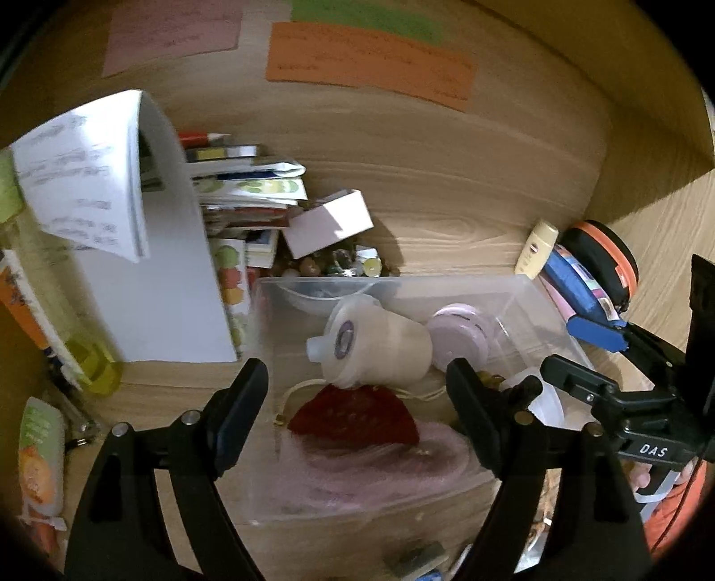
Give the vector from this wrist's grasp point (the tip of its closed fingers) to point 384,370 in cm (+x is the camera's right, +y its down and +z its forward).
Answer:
(1.8, 2.0, 5.0)

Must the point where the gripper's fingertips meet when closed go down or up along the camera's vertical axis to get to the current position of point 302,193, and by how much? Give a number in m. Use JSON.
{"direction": "up", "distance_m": 0.099}

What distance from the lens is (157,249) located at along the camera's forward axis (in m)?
0.138

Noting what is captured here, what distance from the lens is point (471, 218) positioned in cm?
33.5

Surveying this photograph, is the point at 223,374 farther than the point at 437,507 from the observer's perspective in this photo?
Yes

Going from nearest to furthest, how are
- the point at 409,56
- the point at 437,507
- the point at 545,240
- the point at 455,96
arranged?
the point at 437,507
the point at 409,56
the point at 455,96
the point at 545,240

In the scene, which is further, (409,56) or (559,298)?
(559,298)

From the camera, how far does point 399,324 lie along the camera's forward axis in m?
0.193

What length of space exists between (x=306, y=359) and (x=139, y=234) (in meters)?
0.178

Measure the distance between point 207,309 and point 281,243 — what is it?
0.269 feet

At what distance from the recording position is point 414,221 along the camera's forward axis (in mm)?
321

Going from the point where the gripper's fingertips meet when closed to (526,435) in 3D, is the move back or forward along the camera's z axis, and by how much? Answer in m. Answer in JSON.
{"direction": "back", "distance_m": 0.070}

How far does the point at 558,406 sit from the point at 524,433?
13.0cm

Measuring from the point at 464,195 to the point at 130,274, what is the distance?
13.88 inches

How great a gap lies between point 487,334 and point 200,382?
0.791 ft

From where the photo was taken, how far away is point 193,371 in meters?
0.203

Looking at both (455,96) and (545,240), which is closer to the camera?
(455,96)

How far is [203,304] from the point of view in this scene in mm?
176

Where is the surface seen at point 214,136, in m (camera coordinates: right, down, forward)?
(-0.123, -0.132, 0.186)

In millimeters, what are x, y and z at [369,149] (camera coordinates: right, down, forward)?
(12, -141, 253)

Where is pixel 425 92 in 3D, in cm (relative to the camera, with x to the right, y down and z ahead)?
(6.8, -19.8, 21.9)

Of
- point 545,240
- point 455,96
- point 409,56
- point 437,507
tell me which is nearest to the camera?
point 437,507

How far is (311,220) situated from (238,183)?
6.9cm

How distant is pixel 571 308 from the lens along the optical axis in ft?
1.031

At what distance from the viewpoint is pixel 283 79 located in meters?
0.187

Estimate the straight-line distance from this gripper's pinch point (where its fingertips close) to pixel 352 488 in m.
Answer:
0.066

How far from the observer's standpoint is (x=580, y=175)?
315mm
